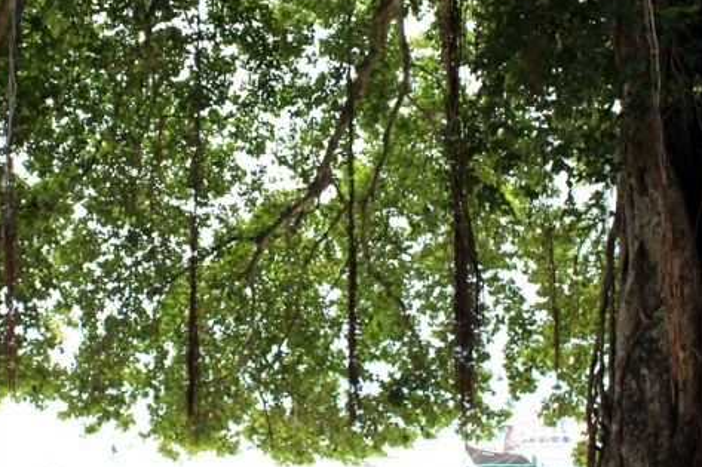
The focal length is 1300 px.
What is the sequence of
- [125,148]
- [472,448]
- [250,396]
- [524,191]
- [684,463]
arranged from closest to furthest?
1. [684,463]
2. [524,191]
3. [125,148]
4. [250,396]
5. [472,448]

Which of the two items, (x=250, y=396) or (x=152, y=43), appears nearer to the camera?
(x=152, y=43)

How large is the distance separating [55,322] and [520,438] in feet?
15.4

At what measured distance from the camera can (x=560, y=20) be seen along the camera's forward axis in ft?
23.8

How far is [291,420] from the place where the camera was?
11929mm

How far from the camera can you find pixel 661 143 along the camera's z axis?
588 centimetres

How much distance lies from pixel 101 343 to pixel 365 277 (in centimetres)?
232

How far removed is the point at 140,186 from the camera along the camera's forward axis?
32.1ft

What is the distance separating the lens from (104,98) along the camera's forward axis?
10.0 m

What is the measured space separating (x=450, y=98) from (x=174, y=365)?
5027 mm

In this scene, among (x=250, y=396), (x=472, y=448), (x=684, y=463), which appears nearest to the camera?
(x=684, y=463)

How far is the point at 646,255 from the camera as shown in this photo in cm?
623

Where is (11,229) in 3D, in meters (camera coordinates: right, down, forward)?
(-1.52, -0.02, 5.71)

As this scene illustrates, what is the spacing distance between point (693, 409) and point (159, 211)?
4.91 m

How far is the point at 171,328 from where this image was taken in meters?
11.6

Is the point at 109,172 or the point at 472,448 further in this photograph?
the point at 472,448

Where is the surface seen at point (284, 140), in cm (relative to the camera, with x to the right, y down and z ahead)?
(-57, -80, 1109)

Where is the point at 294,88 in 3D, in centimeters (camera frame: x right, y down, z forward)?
(-47, -120, 1063)

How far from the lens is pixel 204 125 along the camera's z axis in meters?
10.5

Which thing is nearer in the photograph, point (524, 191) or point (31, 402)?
point (524, 191)

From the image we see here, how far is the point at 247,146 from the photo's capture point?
35.7ft

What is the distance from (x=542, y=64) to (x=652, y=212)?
126 cm

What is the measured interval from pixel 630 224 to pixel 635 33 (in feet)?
3.16
